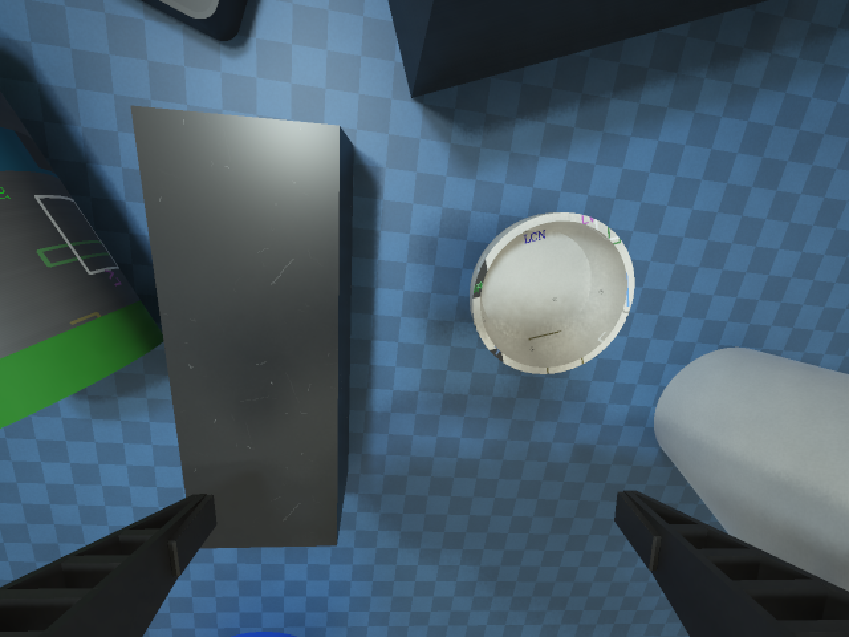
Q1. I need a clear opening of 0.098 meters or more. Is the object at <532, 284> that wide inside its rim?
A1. no

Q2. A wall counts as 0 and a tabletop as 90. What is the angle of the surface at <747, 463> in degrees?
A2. about 8 deg

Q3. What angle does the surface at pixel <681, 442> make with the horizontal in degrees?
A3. about 82 deg

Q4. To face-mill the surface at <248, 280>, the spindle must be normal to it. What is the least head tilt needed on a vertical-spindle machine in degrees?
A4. about 0 deg

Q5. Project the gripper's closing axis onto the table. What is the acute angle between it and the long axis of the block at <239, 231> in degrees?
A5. about 86 deg

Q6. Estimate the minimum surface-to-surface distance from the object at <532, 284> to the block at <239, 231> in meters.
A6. about 0.043 meters

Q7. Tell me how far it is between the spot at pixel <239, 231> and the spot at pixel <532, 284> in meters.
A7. about 0.105 meters

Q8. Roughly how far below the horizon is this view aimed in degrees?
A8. about 71 deg

